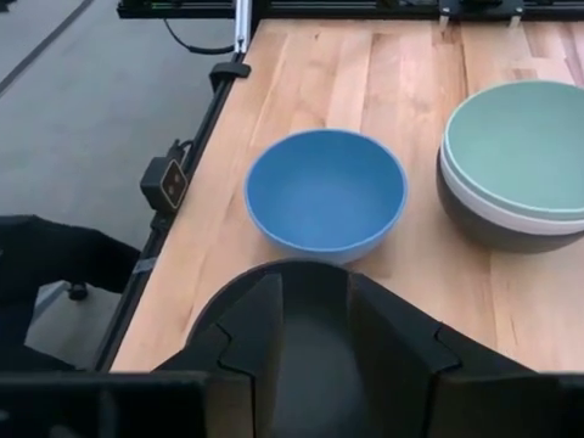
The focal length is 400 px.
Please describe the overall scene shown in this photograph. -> Several bowls rest on a light wooden tabletop, some separate and some stacked together on the right. Dark gripper fingers extend into the view from the bottom edge. A grey floor is visible to the left of the table.
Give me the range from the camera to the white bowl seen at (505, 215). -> 0.316 metres
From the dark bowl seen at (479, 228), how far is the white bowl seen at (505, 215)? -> 0.034 metres
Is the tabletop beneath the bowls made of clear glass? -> No, it appears to be light-coloured wood.
